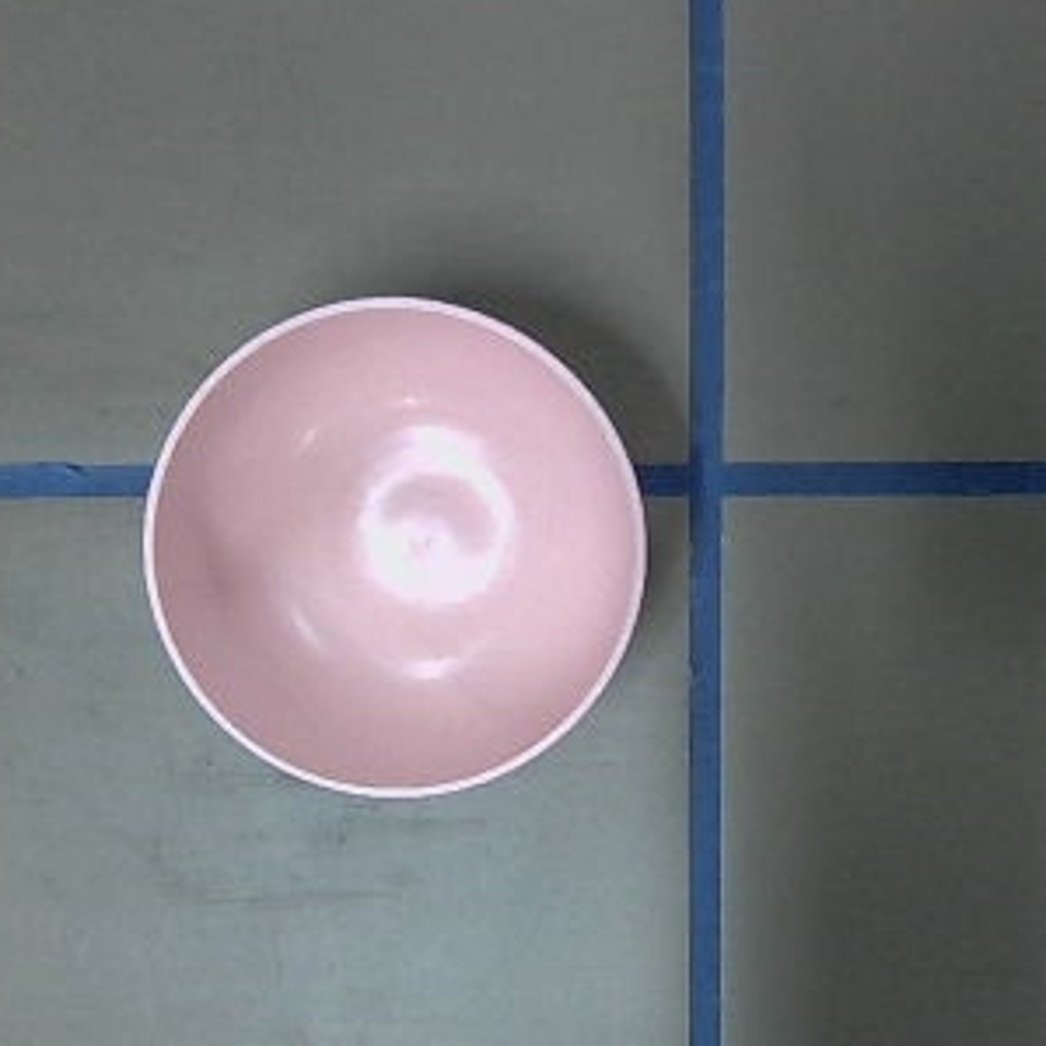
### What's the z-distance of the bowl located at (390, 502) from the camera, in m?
Depth: 0.480 meters.

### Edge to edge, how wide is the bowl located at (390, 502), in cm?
Something like 13.5 centimeters.

